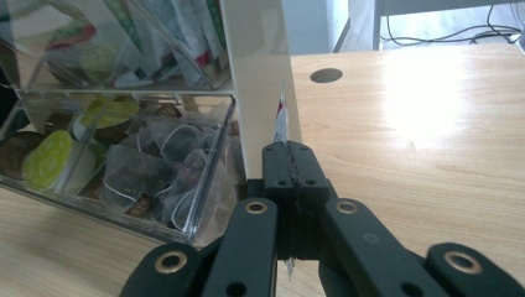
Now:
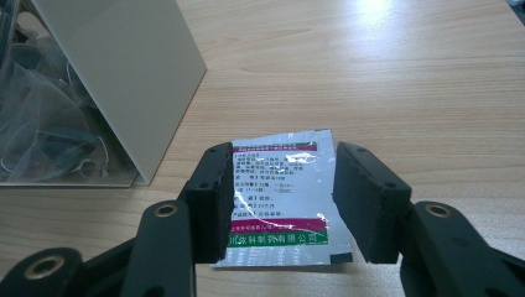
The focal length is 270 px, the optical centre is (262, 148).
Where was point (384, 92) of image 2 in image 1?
[473, 203]
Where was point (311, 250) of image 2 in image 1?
out of view
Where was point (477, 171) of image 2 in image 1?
out of view
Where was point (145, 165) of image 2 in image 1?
hidden
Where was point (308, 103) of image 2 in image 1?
[401, 201]
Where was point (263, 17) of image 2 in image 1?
[350, 110]
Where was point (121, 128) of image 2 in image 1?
hidden
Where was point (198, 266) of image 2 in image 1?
out of view
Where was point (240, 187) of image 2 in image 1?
hidden
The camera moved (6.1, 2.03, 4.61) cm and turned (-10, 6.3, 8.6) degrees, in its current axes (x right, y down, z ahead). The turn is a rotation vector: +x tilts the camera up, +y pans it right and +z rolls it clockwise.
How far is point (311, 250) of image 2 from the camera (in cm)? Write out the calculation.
Same point in image 1: out of view, so can't triangulate
Depth by eye ≈ 12.8 cm
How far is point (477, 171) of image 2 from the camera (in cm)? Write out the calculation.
Same point in image 1: out of view, so can't triangulate
Depth by eye ≈ 13.9 cm
